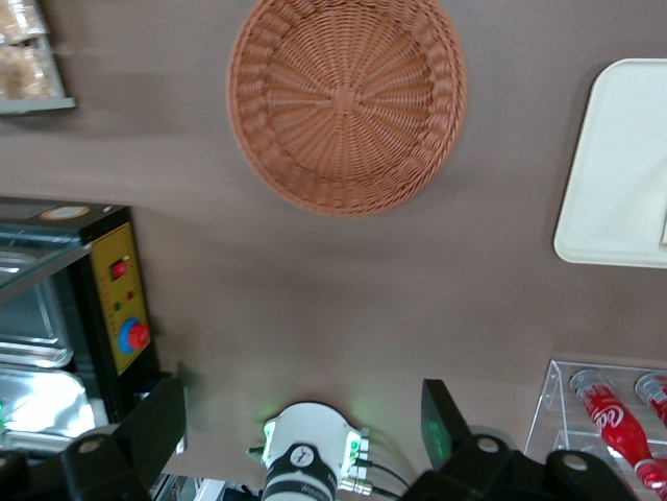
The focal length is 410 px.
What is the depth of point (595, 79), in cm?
49.3
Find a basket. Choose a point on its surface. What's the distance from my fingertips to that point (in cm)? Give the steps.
Where the fingertips would meet: pixel (306, 385), depth ≈ 16.3 cm
Basket: pixel (348, 89), depth ≈ 52.9 cm
Ahead = object depth - fingertip depth = 52.9 - 16.3 = 36.6 cm
Right of the fingertips ≈ 2.8 cm
Down from the fingertips ≈ -27.1 cm
Straight-line distance = sqrt(ahead^2 + right^2 + down^2) = sqrt(36.6^2 + 2.8^2 + (-27.1)^2) = 45.6 cm
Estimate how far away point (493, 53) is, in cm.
49.6
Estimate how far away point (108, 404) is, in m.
0.639
